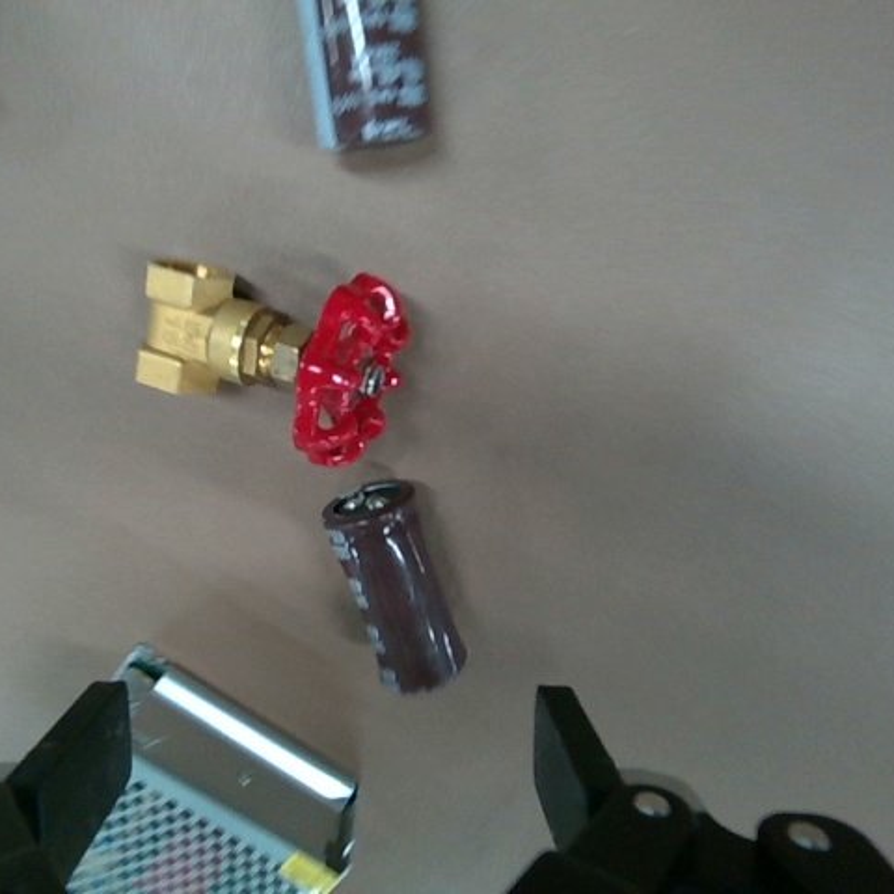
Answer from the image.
Input: If the camera swivels sideways, in which direction, right or left, does the brass valve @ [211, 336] get centred before it is lost?
A) left B) right
Output: A)
Input: Passing an item from the spot of the brass valve to the spot of the dark maroon electrolytic capacitor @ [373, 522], which image direction does it move: right or left?
A) right B) left
Output: A)
Input: Rotating the picture 90 degrees counterclockwise, which would sit farther right, the brass valve or the dark maroon electrolytic capacitor?
A) the brass valve B) the dark maroon electrolytic capacitor
Output: B)
Input: After rotating the image 180 degrees, would the brass valve be shown lower than the dark maroon electrolytic capacitor?
A) yes B) no
Output: A)
